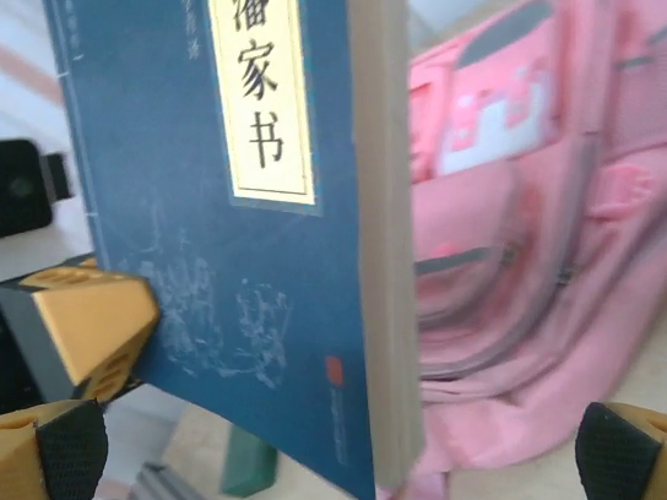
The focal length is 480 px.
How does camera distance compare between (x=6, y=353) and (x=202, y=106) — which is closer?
(x=202, y=106)

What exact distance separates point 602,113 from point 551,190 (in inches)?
2.44

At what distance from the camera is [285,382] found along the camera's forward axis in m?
0.12

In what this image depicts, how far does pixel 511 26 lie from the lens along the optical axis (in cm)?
42.3

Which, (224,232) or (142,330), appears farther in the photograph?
(142,330)

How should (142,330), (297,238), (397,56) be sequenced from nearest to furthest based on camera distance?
(397,56) < (297,238) < (142,330)

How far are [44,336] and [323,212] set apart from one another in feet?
0.36

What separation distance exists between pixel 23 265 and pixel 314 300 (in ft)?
0.50

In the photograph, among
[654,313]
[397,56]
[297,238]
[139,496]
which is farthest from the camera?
[139,496]

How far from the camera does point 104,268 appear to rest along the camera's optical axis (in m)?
0.17

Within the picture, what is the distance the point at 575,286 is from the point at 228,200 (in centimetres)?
23.8

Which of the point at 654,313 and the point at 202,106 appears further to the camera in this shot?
the point at 654,313

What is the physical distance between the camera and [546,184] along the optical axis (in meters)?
0.31

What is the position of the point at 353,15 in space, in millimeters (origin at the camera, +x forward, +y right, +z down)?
(81, 3, -40)

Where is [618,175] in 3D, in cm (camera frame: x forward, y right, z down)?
(28.6, 17.3, -4.5)

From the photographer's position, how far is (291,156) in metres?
0.10

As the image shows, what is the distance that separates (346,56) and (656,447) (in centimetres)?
8.0

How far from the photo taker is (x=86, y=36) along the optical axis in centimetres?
13.9

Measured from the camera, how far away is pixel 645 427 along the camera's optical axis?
0.255ft

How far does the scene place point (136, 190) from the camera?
0.14m

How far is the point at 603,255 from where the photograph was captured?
10.90 inches

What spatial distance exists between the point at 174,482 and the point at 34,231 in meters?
0.58

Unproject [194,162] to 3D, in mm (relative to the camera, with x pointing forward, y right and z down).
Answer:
(122, -35, -22)
